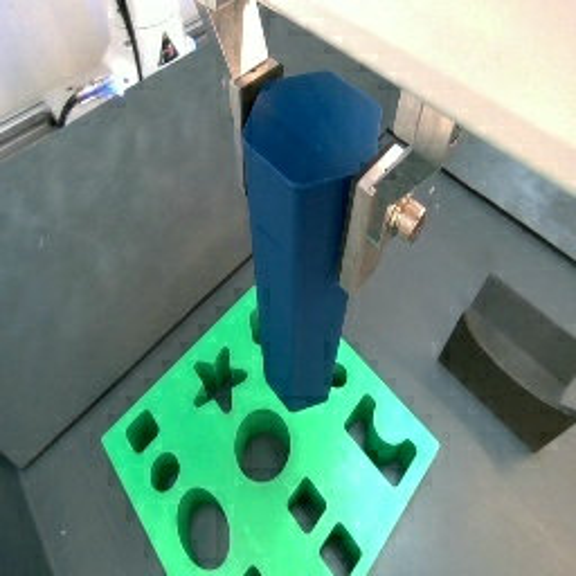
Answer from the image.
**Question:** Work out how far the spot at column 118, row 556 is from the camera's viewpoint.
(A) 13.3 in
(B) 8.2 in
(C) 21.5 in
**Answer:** (A) 13.3 in

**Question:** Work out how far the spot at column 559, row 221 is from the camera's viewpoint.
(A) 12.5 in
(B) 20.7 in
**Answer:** (B) 20.7 in

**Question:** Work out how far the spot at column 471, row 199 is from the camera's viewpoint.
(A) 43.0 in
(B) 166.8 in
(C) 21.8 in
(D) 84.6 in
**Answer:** (C) 21.8 in

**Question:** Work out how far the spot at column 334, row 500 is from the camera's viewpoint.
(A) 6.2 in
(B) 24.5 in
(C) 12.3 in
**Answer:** (C) 12.3 in

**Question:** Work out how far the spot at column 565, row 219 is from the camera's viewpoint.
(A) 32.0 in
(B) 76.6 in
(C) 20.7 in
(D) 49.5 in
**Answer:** (C) 20.7 in

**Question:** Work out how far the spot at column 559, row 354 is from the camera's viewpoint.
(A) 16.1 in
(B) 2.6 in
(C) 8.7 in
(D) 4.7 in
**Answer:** (A) 16.1 in

